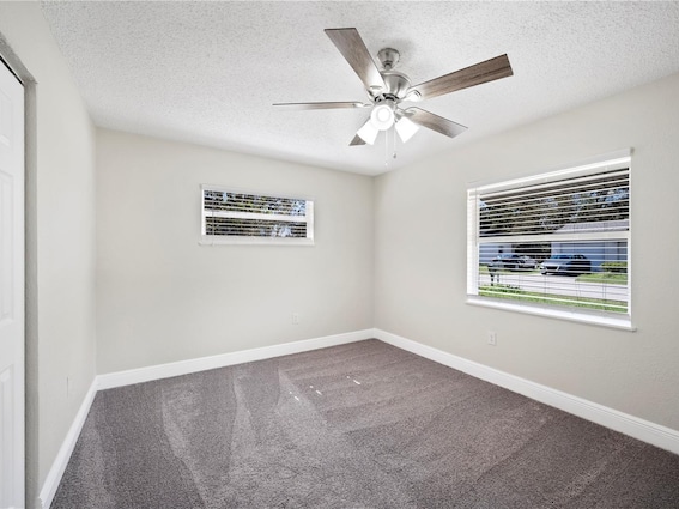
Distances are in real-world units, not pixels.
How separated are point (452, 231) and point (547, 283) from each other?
107 centimetres

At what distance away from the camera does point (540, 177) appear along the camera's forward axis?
2699 millimetres

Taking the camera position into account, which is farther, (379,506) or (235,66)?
(235,66)

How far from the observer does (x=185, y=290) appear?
3.37 m

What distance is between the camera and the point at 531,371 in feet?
8.86

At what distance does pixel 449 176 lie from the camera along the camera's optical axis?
11.3ft

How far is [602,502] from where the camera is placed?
1.56 metres

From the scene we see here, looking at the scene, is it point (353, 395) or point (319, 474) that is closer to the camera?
point (319, 474)

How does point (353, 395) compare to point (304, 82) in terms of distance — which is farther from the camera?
point (353, 395)

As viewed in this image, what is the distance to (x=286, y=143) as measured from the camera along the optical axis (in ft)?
10.8

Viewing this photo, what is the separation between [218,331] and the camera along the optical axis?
354 cm

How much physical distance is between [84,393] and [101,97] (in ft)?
7.25

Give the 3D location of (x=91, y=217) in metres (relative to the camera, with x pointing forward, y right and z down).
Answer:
(2.80, -2.06, -0.31)

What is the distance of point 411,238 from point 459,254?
741 mm

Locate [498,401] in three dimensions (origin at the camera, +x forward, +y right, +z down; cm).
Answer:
(262, 134, 123)

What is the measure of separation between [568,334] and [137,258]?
3.85 meters

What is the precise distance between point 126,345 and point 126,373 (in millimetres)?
253

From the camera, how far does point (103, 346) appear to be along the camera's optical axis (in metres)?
3.03

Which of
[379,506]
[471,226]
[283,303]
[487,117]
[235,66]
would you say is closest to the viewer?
[379,506]

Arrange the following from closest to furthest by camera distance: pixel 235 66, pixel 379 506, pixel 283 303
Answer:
1. pixel 379 506
2. pixel 235 66
3. pixel 283 303

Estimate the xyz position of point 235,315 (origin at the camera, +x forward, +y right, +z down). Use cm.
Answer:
(363, -114, 68)

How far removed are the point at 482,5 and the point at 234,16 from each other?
3.88 ft

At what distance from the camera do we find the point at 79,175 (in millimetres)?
2357
